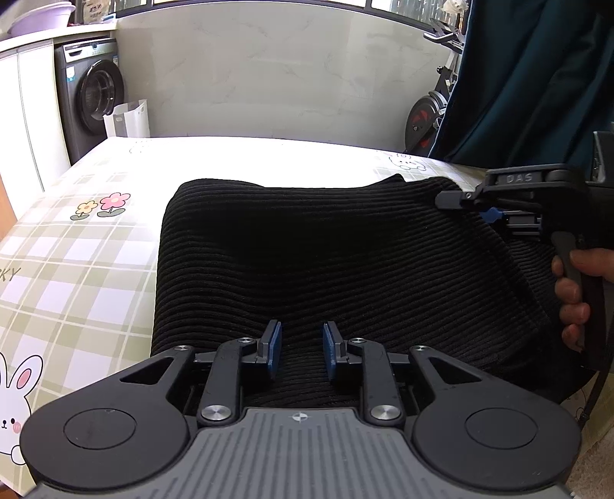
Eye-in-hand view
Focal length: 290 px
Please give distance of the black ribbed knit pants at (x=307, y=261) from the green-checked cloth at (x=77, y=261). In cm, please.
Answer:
27.2
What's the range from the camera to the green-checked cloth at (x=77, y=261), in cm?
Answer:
26.1
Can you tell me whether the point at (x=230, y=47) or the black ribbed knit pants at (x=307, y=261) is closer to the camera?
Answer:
black ribbed knit pants at (x=307, y=261)
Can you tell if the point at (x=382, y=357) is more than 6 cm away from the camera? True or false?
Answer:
true
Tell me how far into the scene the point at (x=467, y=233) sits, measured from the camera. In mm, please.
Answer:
211
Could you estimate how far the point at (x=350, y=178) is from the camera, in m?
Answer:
0.455
